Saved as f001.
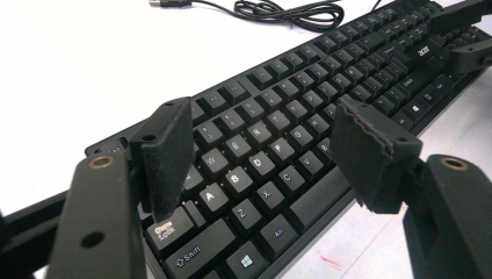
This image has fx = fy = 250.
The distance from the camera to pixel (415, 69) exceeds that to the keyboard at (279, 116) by 2.5 in.
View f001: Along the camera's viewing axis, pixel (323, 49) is 9.6 in out.
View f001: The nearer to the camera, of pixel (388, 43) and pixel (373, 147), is pixel (373, 147).
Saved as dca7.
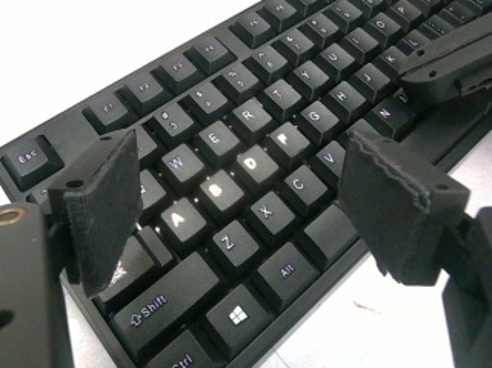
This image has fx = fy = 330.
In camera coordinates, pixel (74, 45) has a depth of 7.0 in.
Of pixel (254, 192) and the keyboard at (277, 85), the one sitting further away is the keyboard at (277, 85).
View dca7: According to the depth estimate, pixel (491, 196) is 6.6 in from the camera.
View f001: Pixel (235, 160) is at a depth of 6.4 in.
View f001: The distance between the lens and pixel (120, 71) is 8.6 in.
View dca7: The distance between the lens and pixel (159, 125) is 5.5 in.
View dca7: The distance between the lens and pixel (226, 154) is 5.4 in.
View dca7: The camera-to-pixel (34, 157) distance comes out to 5.0 in.
